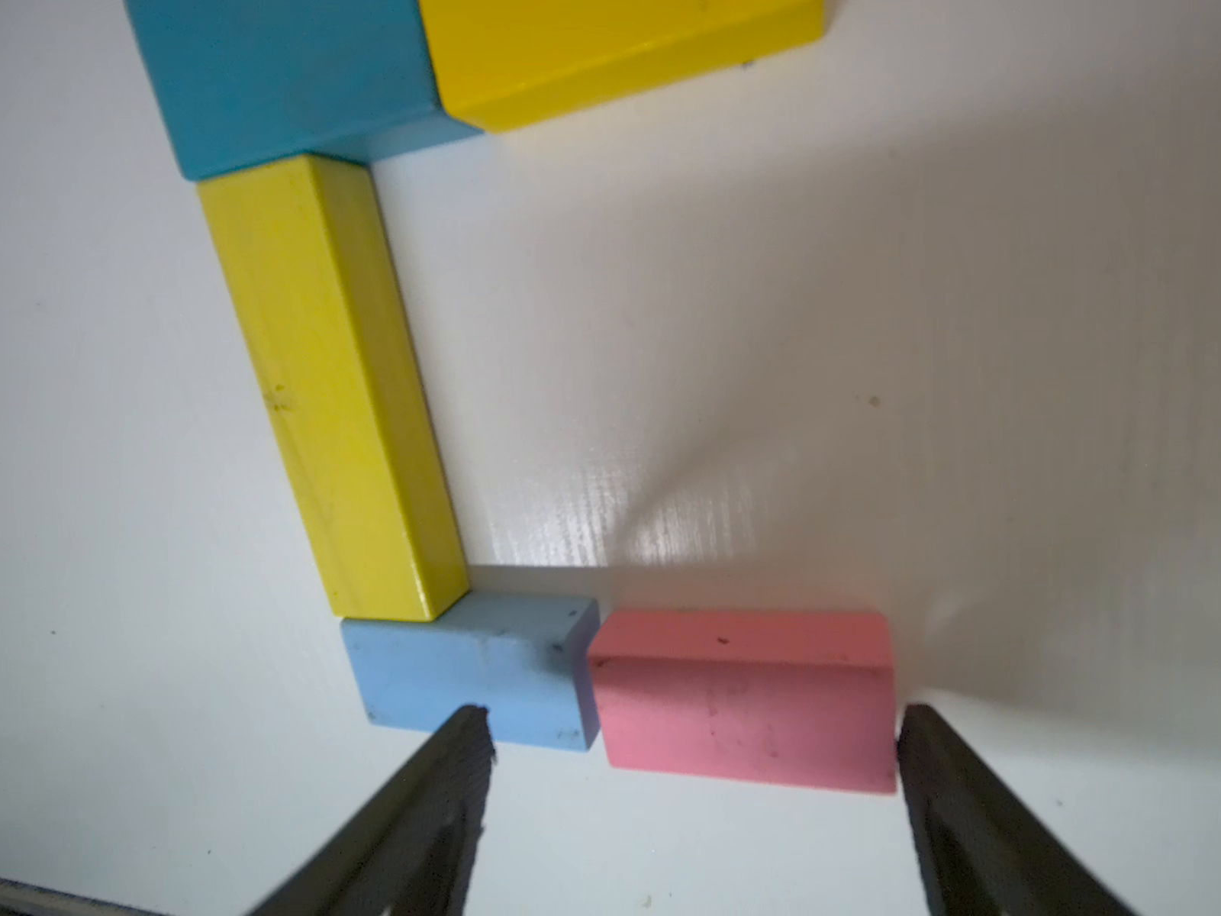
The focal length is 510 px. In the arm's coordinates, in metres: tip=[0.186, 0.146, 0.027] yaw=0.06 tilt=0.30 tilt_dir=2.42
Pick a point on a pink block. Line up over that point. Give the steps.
Pink block: at (734, 695)
Spot straight below the gripper: (696, 712)
Error right in the picture ≈ 0.008 m
Error up in the picture ≈ 0.005 m
Picture right, in the arm's axes = (cos(yaw), sin(yaw)) = (cos(0.06), sin(0.06)) = (0.998, 0.060)
Picture up, in the arm's axes = (-sin(yaw), cos(yaw)) = (-0.060, 0.998)
Move = error right · picture right + error up · picture up = 0.008 · (0.998, 0.060) + 0.005 · (-0.060, 0.998) = (0.008, 0.005) m
New position = tip + move = (0.186, 0.146) + (0.008, 0.005) = (0.194, 0.151) m
Distance to move = √(0.008² + 0.005²) = 0.009 m
Lined up before moving (within 0.02 m)? 0.009 < 0.02, so yes
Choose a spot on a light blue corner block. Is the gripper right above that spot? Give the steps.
Light blue corner block: at (500, 653)
Spot straight below the gripper: (696, 712)
Error right in the picture ≈ -0.044 m
Error up in the picture ≈ 0.005 m
Picture right, in the arm's axes = (cos(yaw), sin(yaw)) = (cos(0.06), sin(0.06)) = (0.998, 0.060)
Picture up, in the arm's axes = (-sin(yaw), cos(yaw)) = (-0.060, 0.998)
Move = error right · picture right + error up · picture up = -0.044 · (0.998, 0.060) + 0.005 · (-0.060, 0.998) = (-0.044, 0.002) m
New position = tip + move = (0.186, 0.146) + (-0.044, 0.002) = (0.142, 0.148) m
Distance to move = √((-0.044)² + 0.002²) = 0.044 m
Lined up (within 0.02 m)? 0.044 ≥ 0.02, so no
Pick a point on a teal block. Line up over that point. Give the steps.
Teal block: at (276, 78)
Spot straight below the gripper: (696, 712)
Error right in the picture ≈ -0.075 m
Error up in the picture ≈ 0.109 m
Picture right, in the arm's axes = (cos(yaw), sin(yaw)) = (cos(0.06), sin(0.06)) = (0.998, 0.060)
Picture up, in the arm's axes = (-sin(yaw), cos(yaw)) = (-0.060, 0.998)
Move = error right · picture right + error up · picture up = -0.075 · (0.998, 0.060) + 0.109 · (-0.060, 0.998) = (-0.081, 0.104) m
New position = tip + move = (0.186, 0.146) + (-0.081, 0.104) = (0.105, 0.250) m
Distance to move = √((-0.081)² + 0.104²) = 0.132 m
Lined up before moving (within 0.02 m)? 0.132 ≥ 0.02, so no
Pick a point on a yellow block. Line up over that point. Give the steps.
Yellow block: at (291, 211)
Spot straight below the gripper: (696, 712)
Error right in the picture ≈ -0.078 m
Error up in the picture ≈ 0.089 m
Picture right, in the arm's axes = (cos(yaw), sin(yaw)) = (cos(0.06), sin(0.06)) = (0.998, 0.060)
Picture up, in the arm's axes = (-sin(yaw), cos(yaw)) = (-0.060, 0.998)
Move = error right · picture right + error up · picture up = -0.078 · (0.998, 0.060) + 0.089 · (-0.060, 0.998) = (-0.083, 0.084) m
New position = tip + move = (0.186, 0.146) + (-0.083, 0.084) = (0.103, 0.230) m
Distance to move = √((-0.083)² + 0.084²) = 0.118 m
Lined up before moving (within 0.02 m)? 0.118 ≥ 0.02, so no
